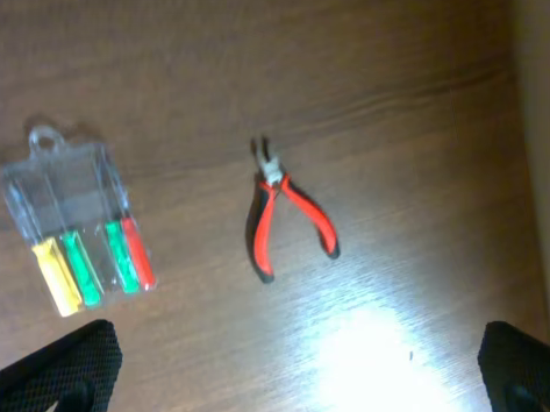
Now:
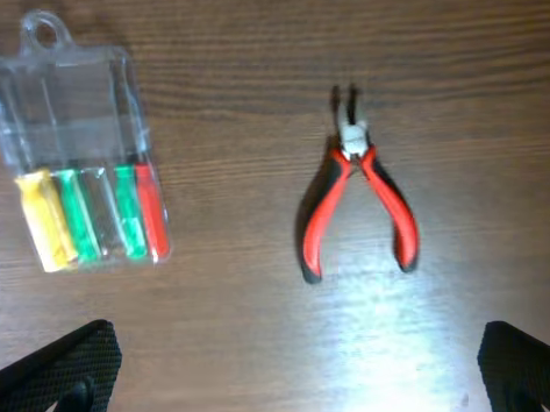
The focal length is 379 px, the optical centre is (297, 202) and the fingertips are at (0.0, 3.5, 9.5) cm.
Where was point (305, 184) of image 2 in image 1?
[246, 211]
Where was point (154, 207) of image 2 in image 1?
[139, 248]
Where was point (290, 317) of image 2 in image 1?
[258, 317]
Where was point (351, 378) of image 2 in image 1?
[318, 359]
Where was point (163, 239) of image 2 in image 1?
[149, 272]
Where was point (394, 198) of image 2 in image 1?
[311, 207]
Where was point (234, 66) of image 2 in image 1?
[179, 140]
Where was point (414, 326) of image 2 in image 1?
[353, 302]
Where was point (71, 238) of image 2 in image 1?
[77, 286]
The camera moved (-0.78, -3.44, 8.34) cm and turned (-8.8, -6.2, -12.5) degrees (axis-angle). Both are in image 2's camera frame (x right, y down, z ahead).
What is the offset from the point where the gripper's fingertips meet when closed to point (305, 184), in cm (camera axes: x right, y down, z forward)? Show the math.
Match in image 1: (246, 211)
Lens distortion: small
Corrected for the turn = (246, 211) rotated by (8.8, 6.2, 12.5) degrees = (292, 146)
Shift in y = 146 - 184 = -38 px
Pixels from centre = 146 - 202 = -56 px
Depth = (focal length * move down - pixels from centre * move ahead) / shift = (379 * (-3.44) - (-56) * 8.34) / (-38) = (-1303.76 - (-467.04)) / (-38) = -836.72 / (-38) = 22.0 cm
Right of the camera = (x - centre x) * depth / focal length = (305 - 297) * 22.0 / 379 = 0.5 cm
Down from the camera = (y - centre y) * depth / focal length = (184 - 202) * 22.0 / 379 = -1.0 cm
Offset = (right, down, depth) - fingertips = (0.5, -1.0, 22.0) - (0.0, 3.5, 9.5) = (0.5, -4.5, 12.5) cm
Would closing now pinch that exact spot? no
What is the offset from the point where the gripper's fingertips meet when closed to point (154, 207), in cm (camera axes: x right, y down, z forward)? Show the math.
Match in image 1: (139, 248)
Lens distortion: small
Corrected for the turn = (139, 248) rotated by (8.8, 6.2, 12.5) degrees = (185, 160)
Shift in y = 160 - 207 = -47 px
Pixels from centre = 160 - 202 = -42 px
Depth = (focal length * move down - pixels from centre * move ahead) / shift = (379 * (-3.44) - (-42) * 8.34) / (-47) = (-1303.76 - (-350.28)) / (-47) = -953.48 / (-47) = 20.3 cm
Right of the camera = (x - centre x) * depth / focal length = (154 - 297) * 20.3 / 379 = -7.7 cm
Down from the camera = (y - centre y) * depth / focal length = (207 - 202) * 20.3 / 379 = 0.3 cm
Offset = (right, down, depth) - fingertips = (-7.7, 0.3, 20.3) - (0.0, 3.5, 9.5) = (-7.7, -3.2, 10.8) cm
Would closing now pinch that exact spot? no
